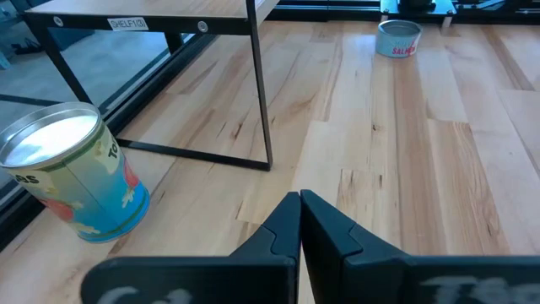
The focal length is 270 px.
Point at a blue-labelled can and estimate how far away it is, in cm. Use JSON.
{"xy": [62, 159], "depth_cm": 17.1}
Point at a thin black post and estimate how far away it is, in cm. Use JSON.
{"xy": [256, 51], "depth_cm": 19.2}
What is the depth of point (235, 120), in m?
0.338
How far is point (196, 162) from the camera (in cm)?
29.2
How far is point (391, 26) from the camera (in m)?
0.429
